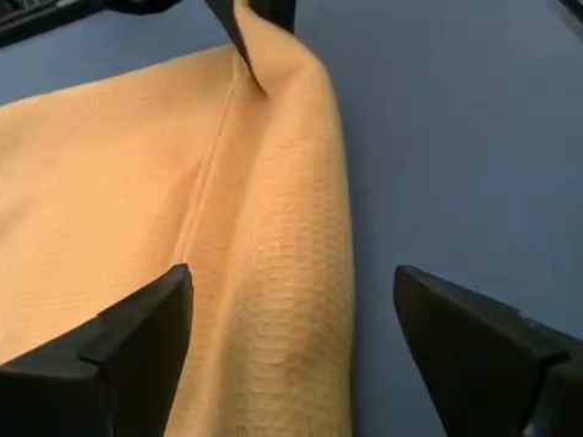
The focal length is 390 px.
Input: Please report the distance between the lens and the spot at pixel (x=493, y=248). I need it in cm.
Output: Approximately 13.3 cm
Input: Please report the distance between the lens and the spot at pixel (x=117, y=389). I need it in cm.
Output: Approximately 5.9 cm
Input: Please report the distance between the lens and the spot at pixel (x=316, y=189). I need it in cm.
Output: Approximately 14.1 cm
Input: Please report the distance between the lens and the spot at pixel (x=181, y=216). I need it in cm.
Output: Approximately 17.5 cm
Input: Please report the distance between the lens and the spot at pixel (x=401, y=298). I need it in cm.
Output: Approximately 10.7 cm
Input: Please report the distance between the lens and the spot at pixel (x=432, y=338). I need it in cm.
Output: Approximately 9.0 cm
